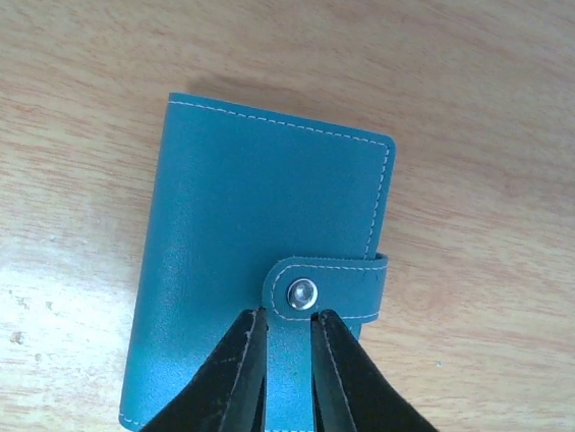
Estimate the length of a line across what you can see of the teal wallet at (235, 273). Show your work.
Real size ≈ 7.6 cm
Edge pixels: (142, 259), (380, 297)
Apparent size = sqrt((380 - 142)^2 + (297 - 259)^2) = 241 px
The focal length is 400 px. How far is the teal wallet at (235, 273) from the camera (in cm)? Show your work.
Distance = focal length * real size / apparent size = 400 * 7.6 / 241 = 12.6 cm
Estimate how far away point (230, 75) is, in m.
0.134
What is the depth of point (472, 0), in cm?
14.9
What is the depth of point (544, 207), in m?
0.165
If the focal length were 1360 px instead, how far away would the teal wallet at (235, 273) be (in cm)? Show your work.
Distance = focal length * real size / apparent size = 1360 * 7.6 / 241 = 42.9 cm
